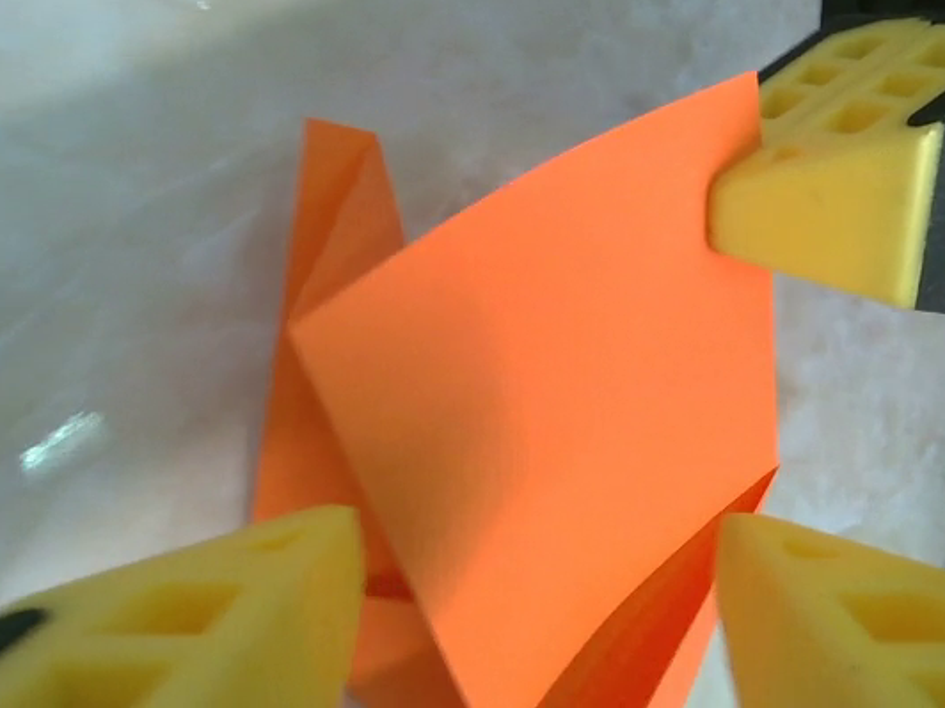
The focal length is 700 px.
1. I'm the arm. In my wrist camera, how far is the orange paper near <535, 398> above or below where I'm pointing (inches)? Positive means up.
0.2
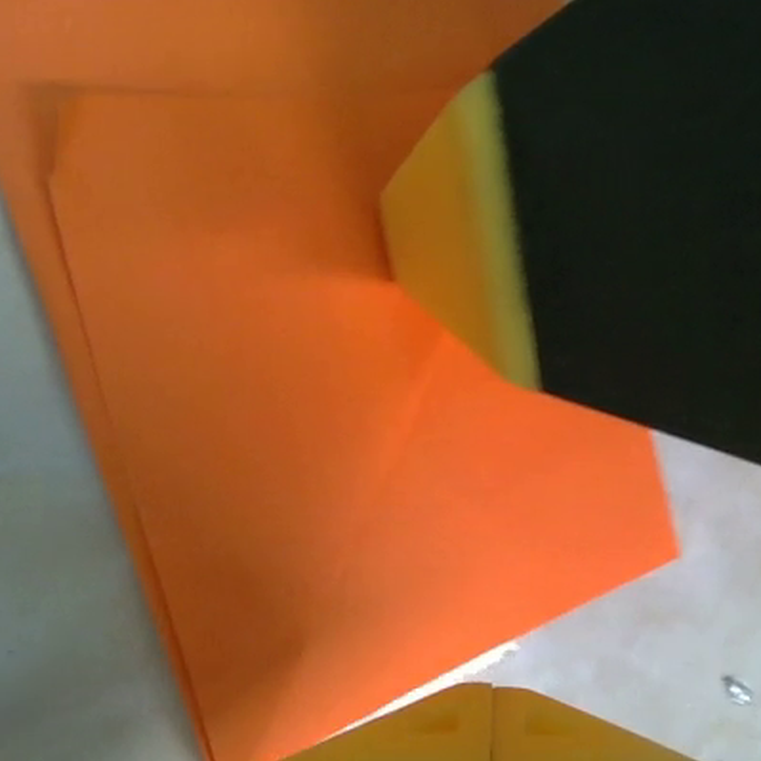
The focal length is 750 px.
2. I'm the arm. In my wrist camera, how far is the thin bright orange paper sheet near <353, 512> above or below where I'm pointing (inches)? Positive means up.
0.5
